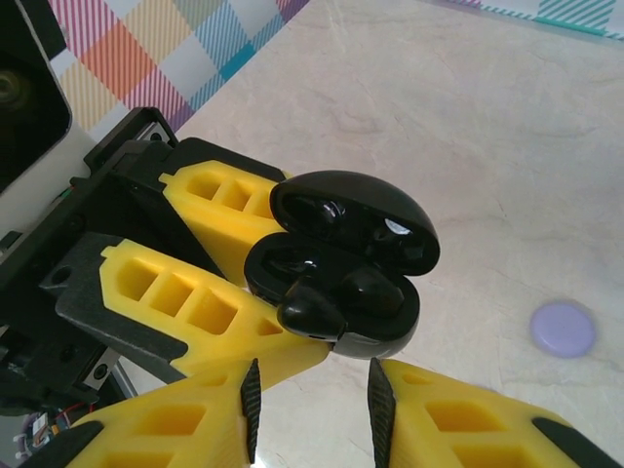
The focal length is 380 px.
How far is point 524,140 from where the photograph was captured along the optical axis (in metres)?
0.449

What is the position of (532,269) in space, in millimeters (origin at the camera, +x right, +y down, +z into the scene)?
(227, 34, 383)

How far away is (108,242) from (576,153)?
48.3 cm

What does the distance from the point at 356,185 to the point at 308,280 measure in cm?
2.7

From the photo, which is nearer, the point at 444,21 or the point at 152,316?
the point at 152,316

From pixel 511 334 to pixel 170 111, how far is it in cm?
66.0

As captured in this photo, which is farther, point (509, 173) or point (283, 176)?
point (509, 173)

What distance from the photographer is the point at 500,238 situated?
40.8cm

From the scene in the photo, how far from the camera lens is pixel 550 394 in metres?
0.334

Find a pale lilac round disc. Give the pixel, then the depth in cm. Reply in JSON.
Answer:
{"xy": [563, 329], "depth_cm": 34.2}

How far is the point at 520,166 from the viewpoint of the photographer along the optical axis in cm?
43.7

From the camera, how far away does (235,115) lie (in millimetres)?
642

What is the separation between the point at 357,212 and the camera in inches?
3.79

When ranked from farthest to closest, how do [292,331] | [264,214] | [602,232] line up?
[602,232] → [264,214] → [292,331]

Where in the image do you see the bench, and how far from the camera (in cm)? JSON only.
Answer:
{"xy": [487, 117], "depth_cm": 47.9}

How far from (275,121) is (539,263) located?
0.416 m

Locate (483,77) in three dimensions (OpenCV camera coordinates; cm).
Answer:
(23.5, -21.1, 50.9)

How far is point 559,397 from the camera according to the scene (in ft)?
1.087

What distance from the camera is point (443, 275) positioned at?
411 millimetres
